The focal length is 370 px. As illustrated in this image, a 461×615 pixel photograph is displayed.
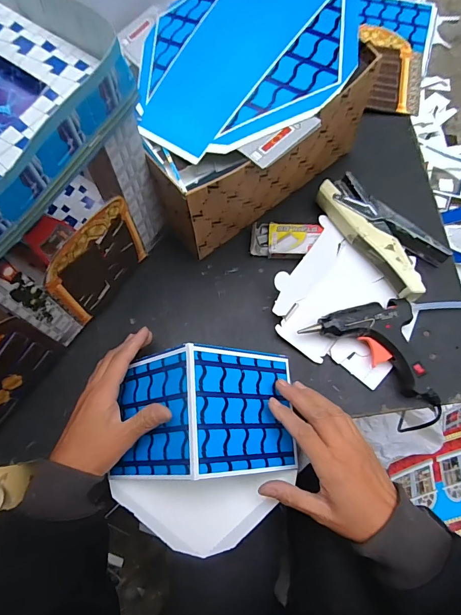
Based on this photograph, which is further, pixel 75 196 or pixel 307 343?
pixel 75 196

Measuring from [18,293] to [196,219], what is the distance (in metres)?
0.180

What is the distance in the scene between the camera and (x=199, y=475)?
29.4 centimetres

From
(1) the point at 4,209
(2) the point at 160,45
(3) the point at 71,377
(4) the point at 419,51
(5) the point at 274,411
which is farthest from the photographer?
(4) the point at 419,51

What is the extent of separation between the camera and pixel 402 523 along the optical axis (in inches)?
11.66

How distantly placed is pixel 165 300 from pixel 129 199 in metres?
0.115

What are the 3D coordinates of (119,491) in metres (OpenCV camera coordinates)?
(-0.116, 0.193, 0.349)

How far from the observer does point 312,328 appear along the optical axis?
0.401 m

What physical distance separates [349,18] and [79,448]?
46.1 centimetres

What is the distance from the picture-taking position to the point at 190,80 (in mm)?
463

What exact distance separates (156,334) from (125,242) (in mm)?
106

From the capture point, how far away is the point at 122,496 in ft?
1.132

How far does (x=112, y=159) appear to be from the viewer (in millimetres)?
339

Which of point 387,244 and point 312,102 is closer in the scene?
point 312,102

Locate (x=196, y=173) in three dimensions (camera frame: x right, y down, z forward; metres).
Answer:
(-0.037, -0.133, 0.413)

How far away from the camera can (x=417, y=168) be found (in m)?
0.510

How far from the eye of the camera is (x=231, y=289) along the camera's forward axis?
0.449 meters

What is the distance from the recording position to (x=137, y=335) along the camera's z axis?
14.53 inches

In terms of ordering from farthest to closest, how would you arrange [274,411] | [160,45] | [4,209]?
[160,45] → [274,411] → [4,209]

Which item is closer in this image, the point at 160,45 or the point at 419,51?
the point at 160,45

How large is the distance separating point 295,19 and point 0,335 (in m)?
0.418

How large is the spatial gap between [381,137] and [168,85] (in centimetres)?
28.0

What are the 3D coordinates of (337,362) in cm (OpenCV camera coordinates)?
(11.8, 6.6, 40.9)
